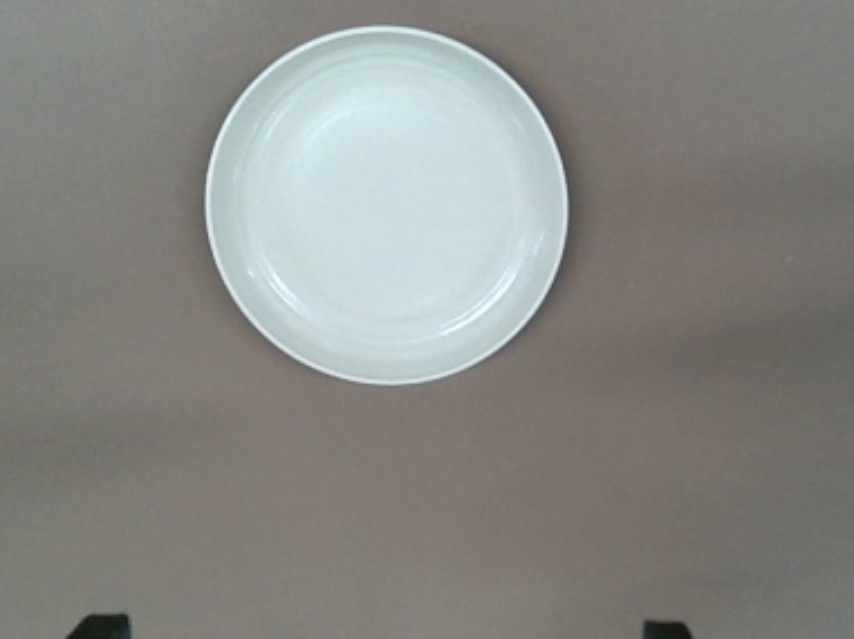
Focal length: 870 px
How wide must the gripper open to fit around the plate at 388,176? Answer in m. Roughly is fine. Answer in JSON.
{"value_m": 0.20}

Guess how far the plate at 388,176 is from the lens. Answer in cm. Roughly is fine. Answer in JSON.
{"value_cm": 49}

